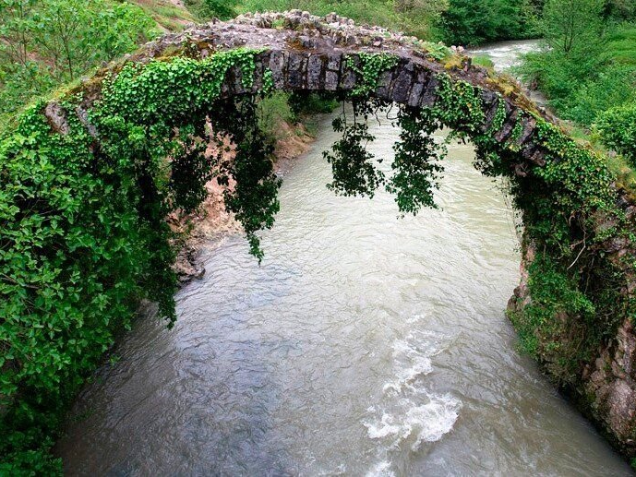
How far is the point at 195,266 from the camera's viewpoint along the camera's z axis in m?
13.3

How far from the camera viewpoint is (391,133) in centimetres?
2172

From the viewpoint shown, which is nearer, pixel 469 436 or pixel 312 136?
pixel 469 436

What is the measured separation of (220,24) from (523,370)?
8.87m

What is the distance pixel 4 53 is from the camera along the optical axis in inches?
513

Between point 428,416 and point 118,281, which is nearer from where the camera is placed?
point 118,281

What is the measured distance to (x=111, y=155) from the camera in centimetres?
697

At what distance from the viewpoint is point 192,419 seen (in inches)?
347

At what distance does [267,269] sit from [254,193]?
162 inches

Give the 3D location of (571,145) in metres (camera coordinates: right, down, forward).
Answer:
(3.97, -1.46, 7.40)

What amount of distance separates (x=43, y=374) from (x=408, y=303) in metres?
8.01

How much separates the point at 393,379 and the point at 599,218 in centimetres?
478

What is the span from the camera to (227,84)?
7473 millimetres

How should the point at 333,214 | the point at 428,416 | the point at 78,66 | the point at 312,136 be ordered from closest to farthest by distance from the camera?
the point at 428,416 → the point at 78,66 → the point at 333,214 → the point at 312,136

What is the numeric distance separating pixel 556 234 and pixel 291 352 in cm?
579

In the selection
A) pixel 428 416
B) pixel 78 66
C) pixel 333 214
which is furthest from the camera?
pixel 333 214

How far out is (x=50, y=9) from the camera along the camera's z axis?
9193 millimetres

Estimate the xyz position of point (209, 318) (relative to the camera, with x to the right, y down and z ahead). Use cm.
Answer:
(-269, 198, 1153)

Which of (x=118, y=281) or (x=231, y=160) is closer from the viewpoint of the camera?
(x=118, y=281)

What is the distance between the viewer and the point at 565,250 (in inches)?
312

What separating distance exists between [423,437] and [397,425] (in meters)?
0.49

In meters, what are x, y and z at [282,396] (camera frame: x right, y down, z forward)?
(-0.72, 3.13, 9.30)

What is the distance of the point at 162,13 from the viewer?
25447 millimetres
